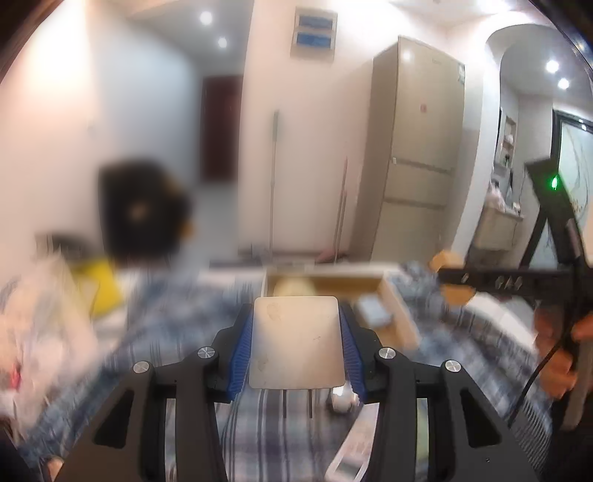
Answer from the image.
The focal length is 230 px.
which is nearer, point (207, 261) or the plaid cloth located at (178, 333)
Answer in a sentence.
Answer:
Looking at point (207, 261) and the plaid cloth located at (178, 333), the camera sits closer to the plaid cloth located at (178, 333).
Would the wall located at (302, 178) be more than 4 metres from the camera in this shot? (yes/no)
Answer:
no
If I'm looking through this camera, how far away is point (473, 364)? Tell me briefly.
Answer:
Point (473, 364) has a depth from the camera of 0.28 metres.
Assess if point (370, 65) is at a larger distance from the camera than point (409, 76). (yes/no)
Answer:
yes
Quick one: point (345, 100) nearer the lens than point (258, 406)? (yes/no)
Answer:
no
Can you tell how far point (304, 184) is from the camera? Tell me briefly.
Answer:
The camera is separated from point (304, 184) by 1.66 metres.
